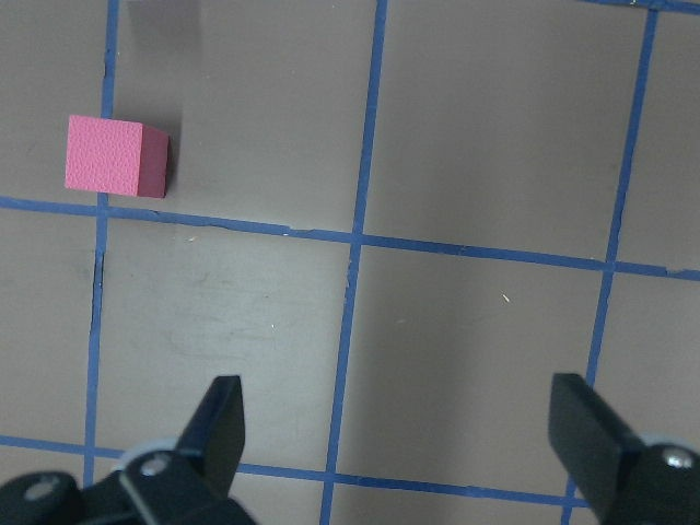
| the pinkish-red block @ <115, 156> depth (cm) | 40 |
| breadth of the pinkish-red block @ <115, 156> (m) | 0.06 |
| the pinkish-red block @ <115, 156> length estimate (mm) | 81 |
